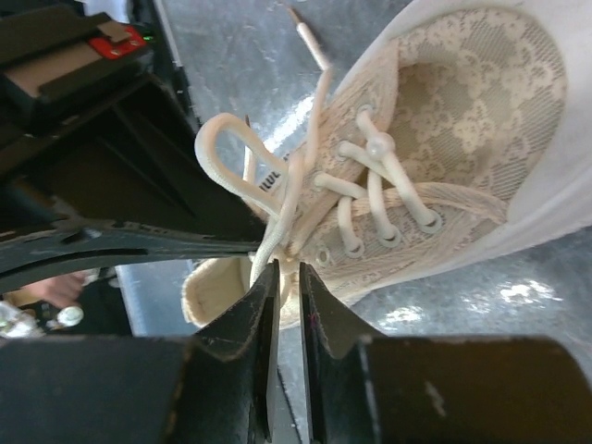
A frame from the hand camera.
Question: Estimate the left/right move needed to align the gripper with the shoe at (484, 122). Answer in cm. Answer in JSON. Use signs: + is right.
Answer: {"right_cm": 6.3}

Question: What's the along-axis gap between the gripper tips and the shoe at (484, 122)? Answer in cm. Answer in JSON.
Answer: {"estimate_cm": 1.9}

